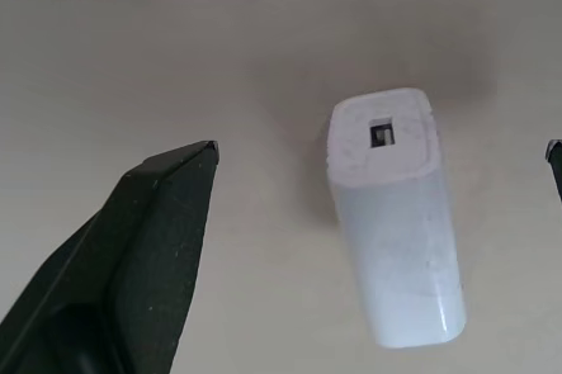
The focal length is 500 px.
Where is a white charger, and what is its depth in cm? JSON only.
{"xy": [383, 156], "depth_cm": 9.5}
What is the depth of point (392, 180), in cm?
9.1
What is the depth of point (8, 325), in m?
0.06
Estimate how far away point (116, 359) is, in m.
0.06
